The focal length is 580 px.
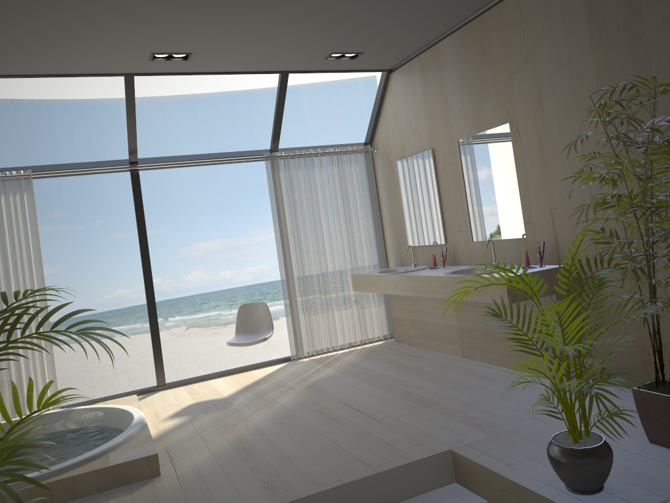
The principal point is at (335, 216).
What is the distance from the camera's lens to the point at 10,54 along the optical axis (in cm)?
406

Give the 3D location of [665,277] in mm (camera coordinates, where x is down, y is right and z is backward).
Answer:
(344, 1874, -3289)

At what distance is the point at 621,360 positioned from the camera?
143 inches

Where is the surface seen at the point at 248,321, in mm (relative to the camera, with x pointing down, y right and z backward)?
(975, -810, -5408)

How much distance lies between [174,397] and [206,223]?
1099 centimetres

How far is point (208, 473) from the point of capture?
125 inches

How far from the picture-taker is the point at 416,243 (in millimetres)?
5684

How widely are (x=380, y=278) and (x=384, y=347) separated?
91 cm

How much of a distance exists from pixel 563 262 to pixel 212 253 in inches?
554

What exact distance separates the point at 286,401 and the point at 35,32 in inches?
122

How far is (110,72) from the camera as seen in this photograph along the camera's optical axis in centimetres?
471

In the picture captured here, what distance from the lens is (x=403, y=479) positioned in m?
2.91

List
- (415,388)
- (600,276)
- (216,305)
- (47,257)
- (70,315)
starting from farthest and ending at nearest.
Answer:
(216,305) > (47,257) > (415,388) > (600,276) > (70,315)

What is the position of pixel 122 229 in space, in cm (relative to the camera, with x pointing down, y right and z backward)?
(33, -550, -1500)

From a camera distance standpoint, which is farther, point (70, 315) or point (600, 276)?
point (600, 276)

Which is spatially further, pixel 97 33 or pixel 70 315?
pixel 97 33

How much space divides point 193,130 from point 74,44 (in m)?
12.0

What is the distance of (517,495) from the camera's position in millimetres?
2568

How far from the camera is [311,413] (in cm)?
399

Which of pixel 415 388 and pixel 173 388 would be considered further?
pixel 173 388

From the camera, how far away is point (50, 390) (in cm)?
492

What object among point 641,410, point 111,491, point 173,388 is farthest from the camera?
point 173,388

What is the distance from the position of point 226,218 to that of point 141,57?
37.8 ft
